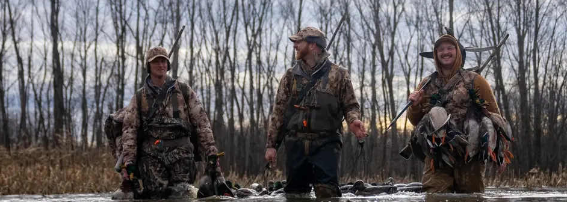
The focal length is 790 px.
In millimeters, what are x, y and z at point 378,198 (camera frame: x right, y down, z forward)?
(860, 882, 7072)

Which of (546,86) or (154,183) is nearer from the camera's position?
(154,183)

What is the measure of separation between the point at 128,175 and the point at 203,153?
32.6 inches

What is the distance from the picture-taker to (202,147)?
8.20m

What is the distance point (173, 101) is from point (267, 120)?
24.1 m

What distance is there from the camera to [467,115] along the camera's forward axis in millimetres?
7590

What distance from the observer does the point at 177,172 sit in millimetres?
7945

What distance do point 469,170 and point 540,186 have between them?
7.39 metres

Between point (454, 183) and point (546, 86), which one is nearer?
point (454, 183)

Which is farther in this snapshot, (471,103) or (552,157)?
(552,157)

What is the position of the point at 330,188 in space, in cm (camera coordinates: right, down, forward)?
(44, 82, 736)

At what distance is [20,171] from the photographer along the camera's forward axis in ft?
45.8

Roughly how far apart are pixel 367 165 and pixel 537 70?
19408 mm

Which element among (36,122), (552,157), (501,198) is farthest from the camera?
(36,122)

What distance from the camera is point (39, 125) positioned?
31.1 metres

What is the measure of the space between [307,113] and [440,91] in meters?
1.38

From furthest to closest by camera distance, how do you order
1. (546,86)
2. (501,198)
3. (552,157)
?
(546,86) > (552,157) > (501,198)

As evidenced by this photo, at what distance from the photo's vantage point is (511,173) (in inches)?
746

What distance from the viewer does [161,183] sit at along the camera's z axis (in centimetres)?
790

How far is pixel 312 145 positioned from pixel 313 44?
3.33 feet

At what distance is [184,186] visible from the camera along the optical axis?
313 inches

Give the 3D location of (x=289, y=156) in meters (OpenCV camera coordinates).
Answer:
(0.06, 0.53, 7.59)

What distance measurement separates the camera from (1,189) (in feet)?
42.9
